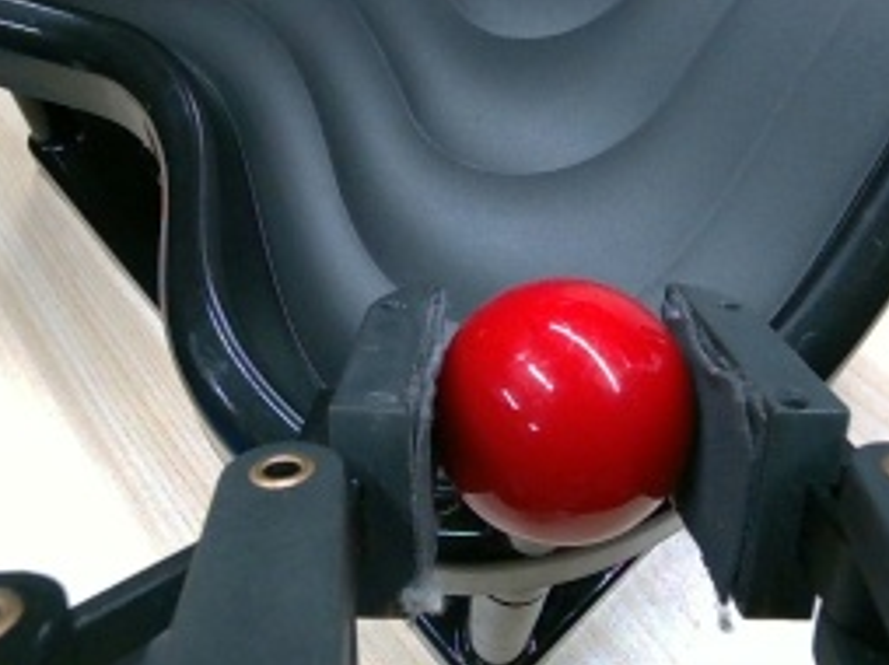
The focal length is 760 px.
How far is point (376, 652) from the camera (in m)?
0.203
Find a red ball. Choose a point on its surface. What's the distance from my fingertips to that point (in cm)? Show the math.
Where the fingertips would meet: pixel (545, 348), depth ~ 11.2 cm
Red ball: pixel (565, 383), depth ~ 8.3 cm
Forward = object depth - fingertip depth = 8.3 - 11.2 = -2.9 cm
Right of the fingertips ~ 0.0 cm
Down from the fingertips ~ 0.2 cm
Total distance = sqrt(forward**2 + right**2 + down**2) = sqrt((-2.9)**2 + 0.0**2 + 0.2**2) = 2.9 cm
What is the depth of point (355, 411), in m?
0.072
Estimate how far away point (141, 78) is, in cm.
16.3
